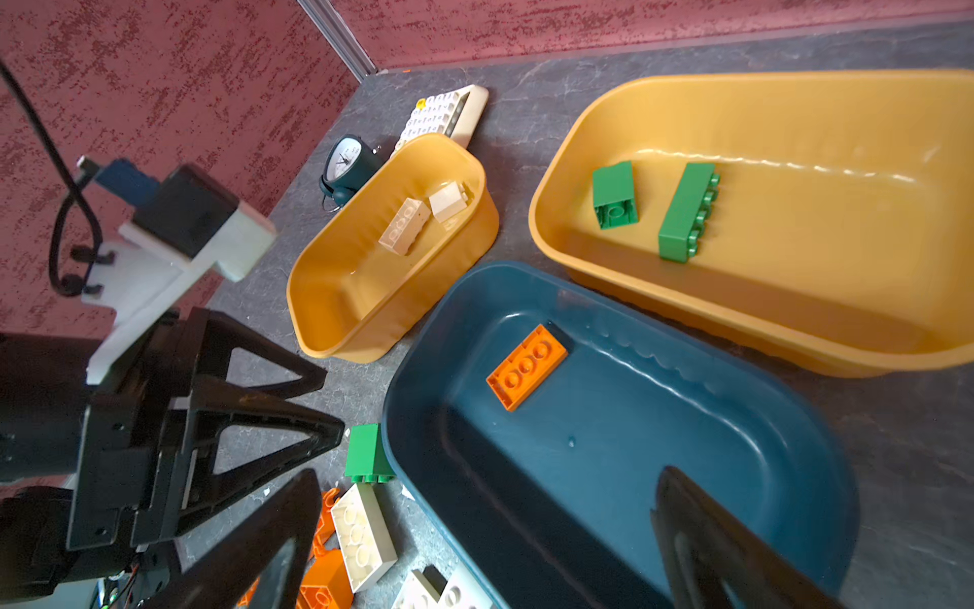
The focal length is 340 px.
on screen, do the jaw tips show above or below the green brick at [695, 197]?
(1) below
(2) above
1

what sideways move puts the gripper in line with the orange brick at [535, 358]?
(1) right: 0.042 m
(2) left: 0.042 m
1

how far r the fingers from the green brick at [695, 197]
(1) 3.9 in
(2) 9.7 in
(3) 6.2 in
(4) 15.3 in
2

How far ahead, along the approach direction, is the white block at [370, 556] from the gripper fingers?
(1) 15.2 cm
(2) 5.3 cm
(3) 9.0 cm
3

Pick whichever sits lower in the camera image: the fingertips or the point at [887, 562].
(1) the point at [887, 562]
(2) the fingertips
1

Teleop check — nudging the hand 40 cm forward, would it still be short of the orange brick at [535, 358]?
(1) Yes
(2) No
2

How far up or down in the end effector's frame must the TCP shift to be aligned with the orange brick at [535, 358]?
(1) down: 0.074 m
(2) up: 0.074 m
1

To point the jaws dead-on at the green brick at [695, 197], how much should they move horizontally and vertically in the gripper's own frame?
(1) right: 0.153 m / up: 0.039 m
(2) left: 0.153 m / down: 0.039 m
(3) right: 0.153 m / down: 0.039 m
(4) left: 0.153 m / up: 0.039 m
1

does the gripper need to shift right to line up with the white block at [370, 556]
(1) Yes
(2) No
2

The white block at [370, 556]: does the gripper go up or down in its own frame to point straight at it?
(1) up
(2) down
2

